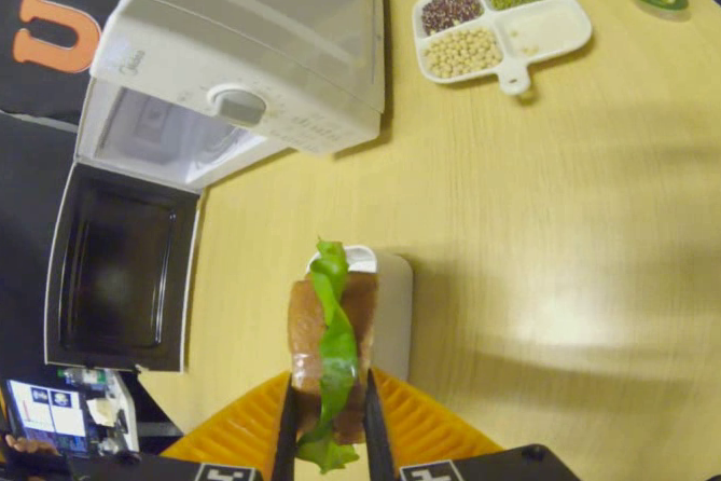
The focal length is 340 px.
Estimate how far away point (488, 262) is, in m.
0.211
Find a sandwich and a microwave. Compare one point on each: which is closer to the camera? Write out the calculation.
Sandwich: pixel (331, 310), depth ≈ 13.3 cm
Microwave: pixel (235, 70), depth ≈ 19.7 cm
Depths: 13.3 < 19.7
Closer to the camera: sandwich
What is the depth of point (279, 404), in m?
0.111
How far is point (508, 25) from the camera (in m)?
0.211
